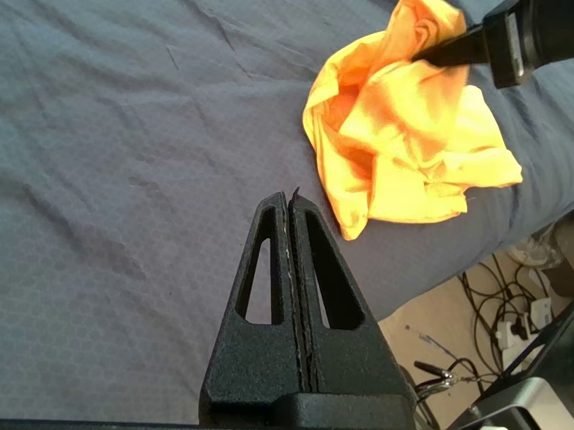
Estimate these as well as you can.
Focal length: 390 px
**Question:** what is the distance from camera to the spot at (412, 85) minus the distance to the spot at (31, 331)
**Answer:** 13 centimetres

**Question:** what is the distance from camera to the spot at (147, 100) minus the distance to the spot at (80, 219)
**Answer:** 6 centimetres

**Question:** what is the distance from camera to the spot at (519, 54) minus the distance to the spot at (12, 206)
**Answer:** 6 centimetres

